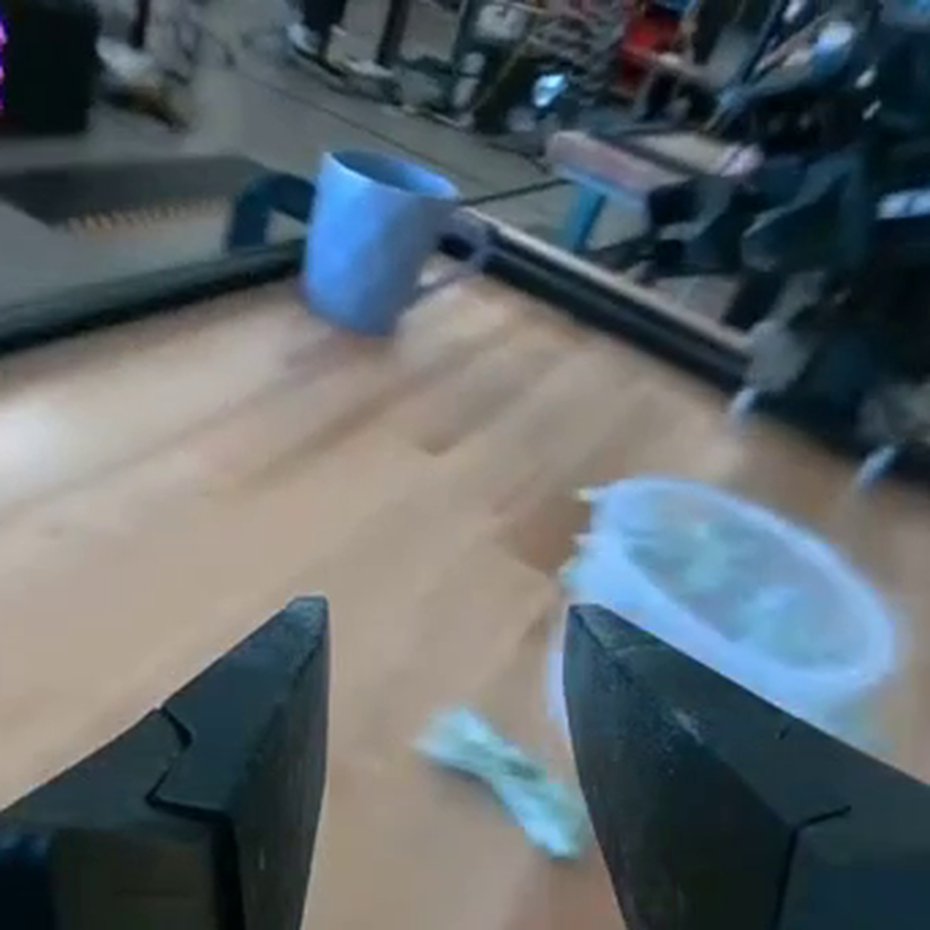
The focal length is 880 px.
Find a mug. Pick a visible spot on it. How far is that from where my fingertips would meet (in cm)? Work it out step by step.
Where the fingertips would meet: pixel (460, 652), depth ≈ 11.0 cm
Mug: pixel (387, 213), depth ≈ 53.8 cm
Ahead = object depth − fingertip depth = 53.8 − 11.0 = 42.8 cm
Right of the fingertips ≈ -0.5 cm
Down from the fingertips ≈ -19.3 cm
Total distance = √(ahead² + right² + down²) = √(42.8² + (-0.5)² + (-19.3)²) = 47.0 cm
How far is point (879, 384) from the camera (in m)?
0.67
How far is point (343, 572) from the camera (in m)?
0.38
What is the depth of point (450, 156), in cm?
484.9
